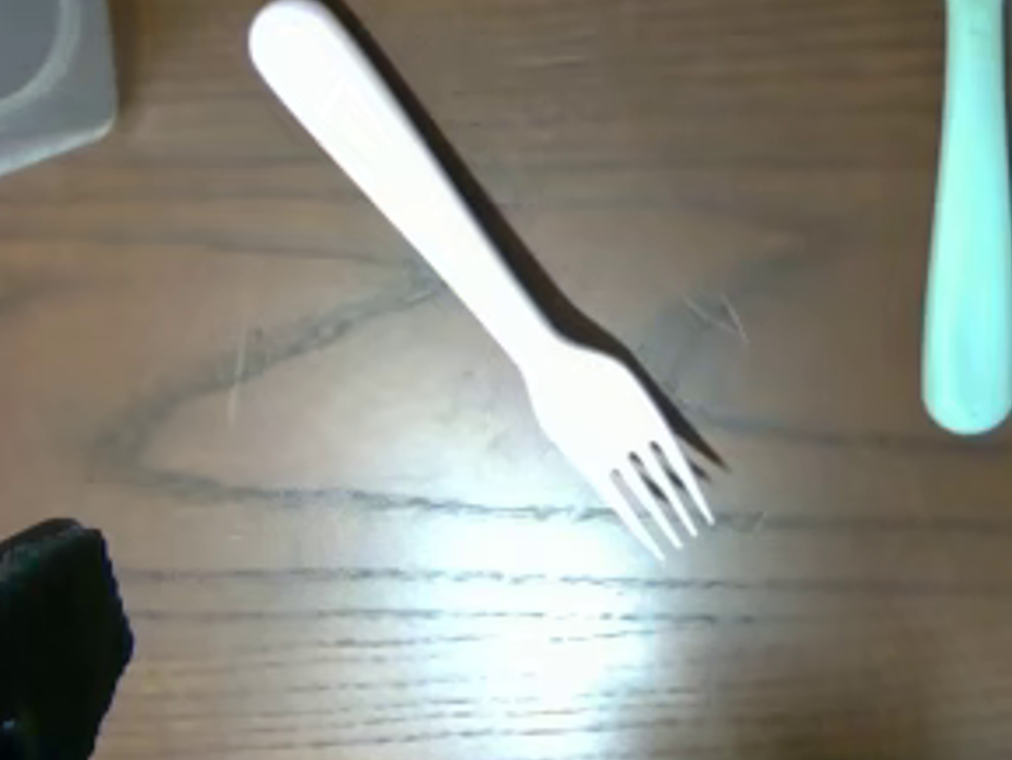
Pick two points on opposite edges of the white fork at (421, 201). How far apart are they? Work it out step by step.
Actual size ≈ 16.3 cm
Opposite edges: (264, 12), (696, 532)
Apparent size = √((696 − 264)² + (532 − 12)²) = 676 px
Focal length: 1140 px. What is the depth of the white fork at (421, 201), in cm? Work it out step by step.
Distance = focal length × actual size / apparent size = 1140 × 16.3 / 676 = 27.5 cm
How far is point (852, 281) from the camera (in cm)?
27.2
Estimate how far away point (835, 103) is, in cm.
26.5
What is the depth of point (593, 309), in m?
0.277
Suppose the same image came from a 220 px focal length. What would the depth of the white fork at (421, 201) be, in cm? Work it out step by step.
Distance = focal length × actual size / apparent size = 220 × 16.3 / 676 = 5.3 cm
